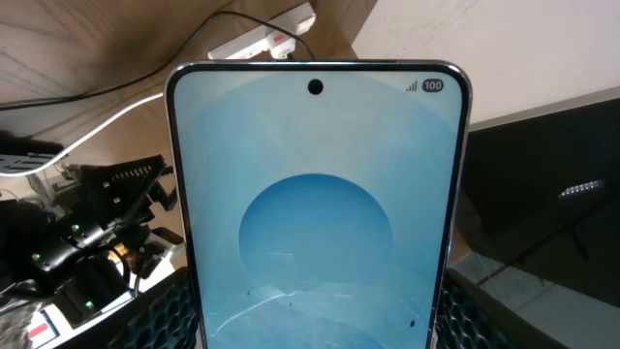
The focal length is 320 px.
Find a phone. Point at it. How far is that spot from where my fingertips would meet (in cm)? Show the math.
Where the fingertips would meet: pixel (309, 286), depth ≈ 9.5 cm
Phone: pixel (317, 143), depth ≈ 7.4 cm
Forward = object depth - fingertip depth = 7.4 - 9.5 = -2.1 cm
Right of the fingertips ≈ 0.2 cm
Down from the fingertips ≈ -4.1 cm
Distance = √(forward² + right² + down²) = √((-2.1)² + 0.2² + (-4.1)²) = 4.6 cm
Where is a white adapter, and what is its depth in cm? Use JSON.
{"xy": [263, 39], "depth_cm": 54.5}
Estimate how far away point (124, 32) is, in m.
0.383
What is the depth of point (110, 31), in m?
0.369
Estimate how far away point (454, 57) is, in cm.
62.7
